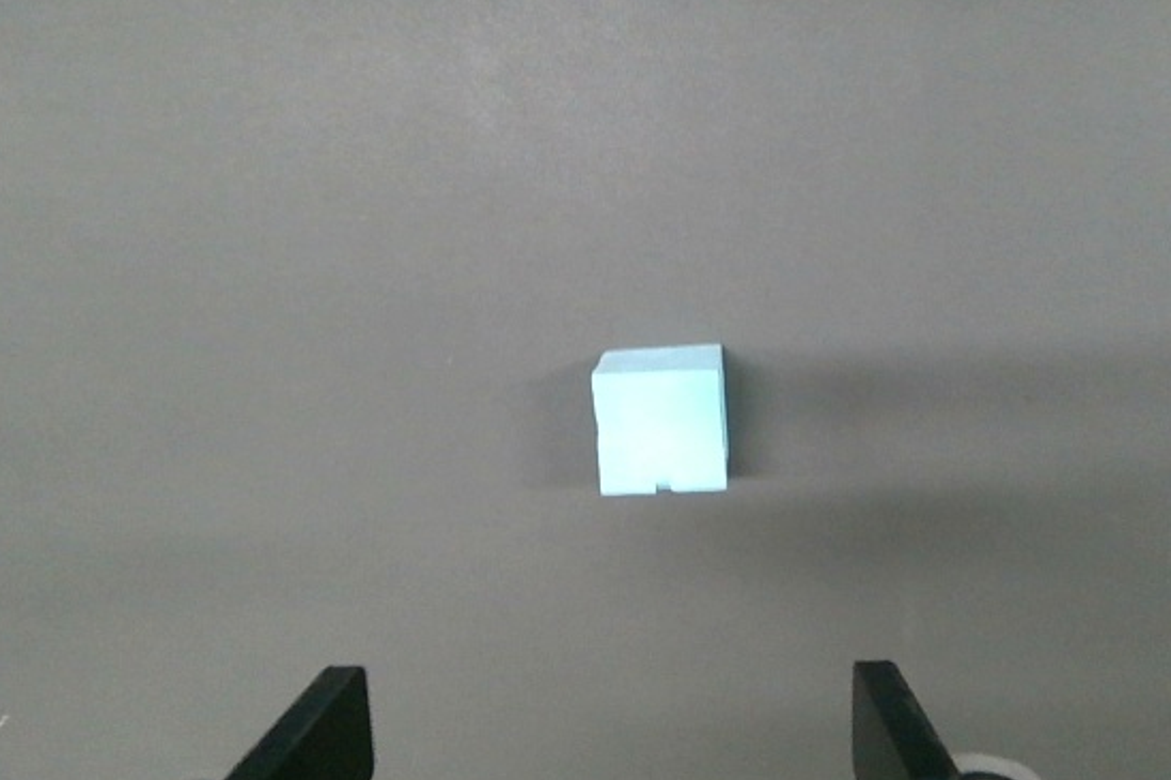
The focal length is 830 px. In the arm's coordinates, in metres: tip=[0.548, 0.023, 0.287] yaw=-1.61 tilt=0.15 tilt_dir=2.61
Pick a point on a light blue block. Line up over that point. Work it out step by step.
Light blue block: at (657, 396)
Going straight down, the gripper lands at: (678, 435)
Gap right in the image ≈ -0.010 m
Gap up in the image ≈ 0.018 m
Image right, in the arm's axes = (cos(yaw), sin(yaw)) = (cos(-1.61), sin(-1.61)) = (-0.039, -0.999)
Image up, in the arm's axes = (-sin(yaw), cos(yaw)) = (0.999, -0.039)
Move = gap right × image right + gap up × image up = -0.010 × (-0.039, -0.999) + 0.018 × (0.999, -0.039) = (0.018, 0.009) m
Goal = tip + move = (0.548, 0.023) + (0.018, 0.009) = (0.566, 0.032) m
Length of the move = √(0.018² + 0.009²) = 0.02012 m
Lined up already (within 0.02 m)? 0.02012 ≥ 0.02, so no
